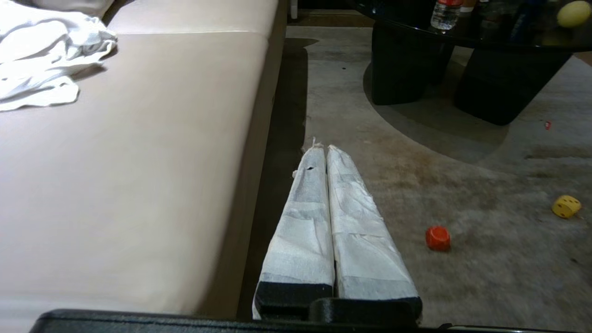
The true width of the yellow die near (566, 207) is 6.8 centimeters.
